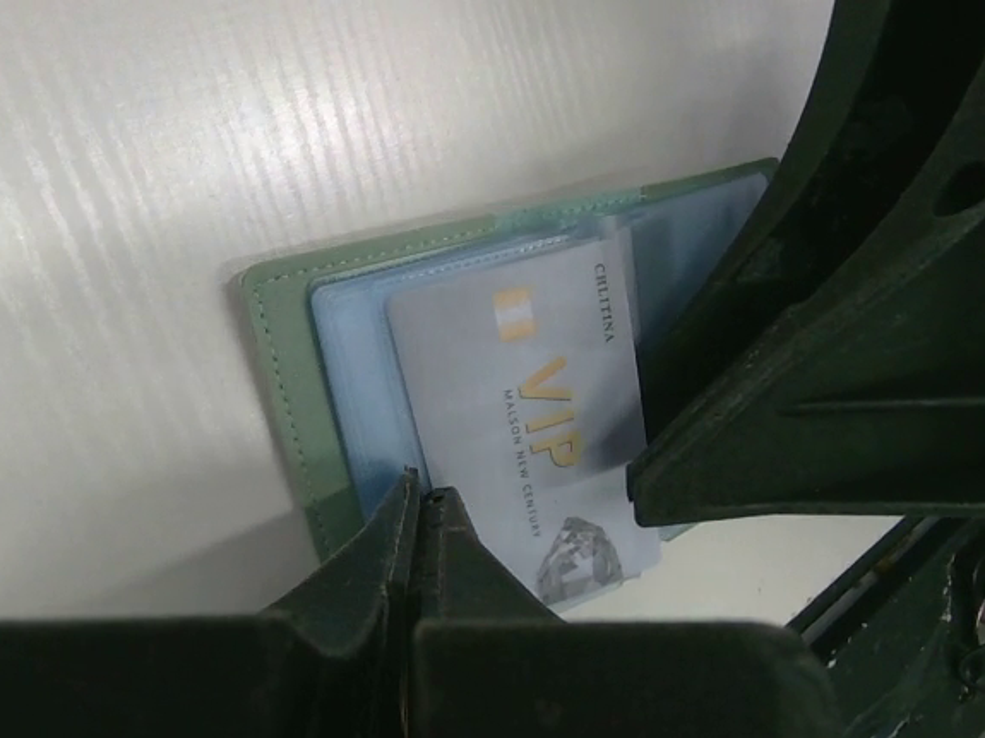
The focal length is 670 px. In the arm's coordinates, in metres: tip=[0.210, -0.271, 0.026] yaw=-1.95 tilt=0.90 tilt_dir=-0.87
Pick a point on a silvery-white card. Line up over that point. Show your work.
Silvery-white card: at (516, 355)
Spot straight below the gripper: (407, 492)
Offset right in the image ≈ 0.019 m
Offset up in the image ≈ 0.033 m
Image right, in the arm's axes = (cos(yaw), sin(yaw)) = (cos(-1.95), sin(-1.95)) = (-0.370, -0.929)
Image up, in the arm's axes = (-sin(yaw), cos(yaw)) = (0.929, -0.370)
Move = offset right · image right + offset up · image up = 0.019 · (-0.370, -0.929) + 0.033 · (0.929, -0.370) = (0.024, -0.030) m
Target = tip + move = (0.210, -0.271) + (0.024, -0.030) = (0.234, -0.301) m
Length of the move = √(0.024² + (-0.030)²) = 0.038 m
Already lined up (within 0.02 m)? 0.038 ≥ 0.02, so no
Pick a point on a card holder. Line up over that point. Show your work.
Card holder: at (276, 286)
Spot straight below the gripper: (407, 492)
Offset right in the image ≈ -0.031 m
Offset up in the image ≈ 0.047 m
Image right, in the arm's axes = (cos(yaw), sin(yaw)) = (cos(-1.95), sin(-1.95)) = (-0.370, -0.929)
Image up, in the arm's axes = (-sin(yaw), cos(yaw)) = (0.929, -0.370)
Move = offset right · image right + offset up · image up = -0.031 · (-0.370, -0.929) + 0.047 · (0.929, -0.370) = (0.055, 0.011) m
Target = tip + move = (0.210, -0.271) + (0.055, 0.011) = (0.265, -0.260) m
Length of the move = √(0.055² + 0.011²) = 0.056 m
Already lined up (within 0.02 m)? 0.056 ≥ 0.02, so no
